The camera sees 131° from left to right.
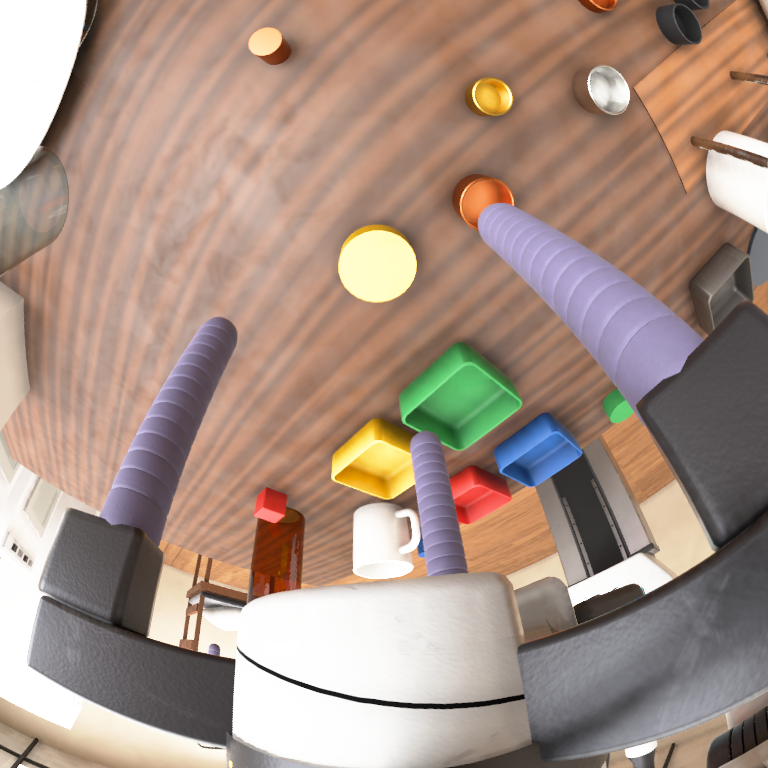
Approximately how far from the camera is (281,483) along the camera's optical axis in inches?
16.98

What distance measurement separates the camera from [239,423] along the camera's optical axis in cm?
35.0

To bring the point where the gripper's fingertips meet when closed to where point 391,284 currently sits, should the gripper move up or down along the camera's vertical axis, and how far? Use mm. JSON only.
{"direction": "up", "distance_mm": 54}

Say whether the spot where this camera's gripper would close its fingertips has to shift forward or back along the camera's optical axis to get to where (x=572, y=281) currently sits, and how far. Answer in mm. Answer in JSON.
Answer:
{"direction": "back", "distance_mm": 84}

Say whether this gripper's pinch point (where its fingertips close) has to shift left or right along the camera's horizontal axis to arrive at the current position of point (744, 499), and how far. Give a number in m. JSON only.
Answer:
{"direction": "right", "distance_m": 0.041}

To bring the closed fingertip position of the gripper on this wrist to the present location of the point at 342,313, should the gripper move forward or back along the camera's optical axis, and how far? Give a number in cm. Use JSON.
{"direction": "forward", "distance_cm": 13.3}

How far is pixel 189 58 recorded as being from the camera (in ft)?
0.404

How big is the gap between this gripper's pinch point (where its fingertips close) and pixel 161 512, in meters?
0.104

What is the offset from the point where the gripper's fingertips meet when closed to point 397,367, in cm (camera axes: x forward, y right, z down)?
(17.4, 1.5, 0.3)

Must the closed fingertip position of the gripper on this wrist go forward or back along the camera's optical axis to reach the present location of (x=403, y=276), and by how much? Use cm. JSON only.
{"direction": "forward", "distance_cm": 9.6}

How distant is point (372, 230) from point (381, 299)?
0.054m

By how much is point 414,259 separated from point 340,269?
0.053m

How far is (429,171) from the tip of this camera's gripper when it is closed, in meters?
0.147

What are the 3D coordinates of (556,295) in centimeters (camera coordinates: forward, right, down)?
(6.1, 3.5, -1.8)

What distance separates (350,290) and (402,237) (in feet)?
0.179

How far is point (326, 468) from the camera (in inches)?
16.21

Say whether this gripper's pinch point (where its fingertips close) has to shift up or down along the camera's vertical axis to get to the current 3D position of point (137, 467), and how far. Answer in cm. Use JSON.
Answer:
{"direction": "down", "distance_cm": 3.9}

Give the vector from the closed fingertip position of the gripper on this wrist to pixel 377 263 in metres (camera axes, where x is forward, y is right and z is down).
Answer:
(0.088, -0.003, -0.067)

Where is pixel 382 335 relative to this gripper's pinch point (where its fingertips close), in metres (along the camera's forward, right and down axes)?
(0.150, 0.001, -0.023)

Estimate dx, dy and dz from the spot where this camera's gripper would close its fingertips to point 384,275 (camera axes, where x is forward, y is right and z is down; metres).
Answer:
(0.095, 0.002, -0.060)
